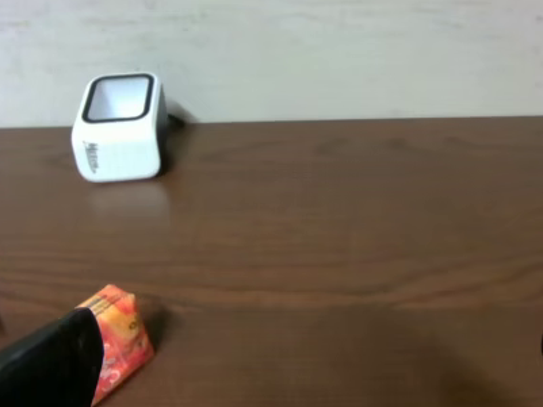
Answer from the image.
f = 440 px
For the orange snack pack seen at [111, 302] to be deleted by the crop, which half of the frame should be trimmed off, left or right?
left
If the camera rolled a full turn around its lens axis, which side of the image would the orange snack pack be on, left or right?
left
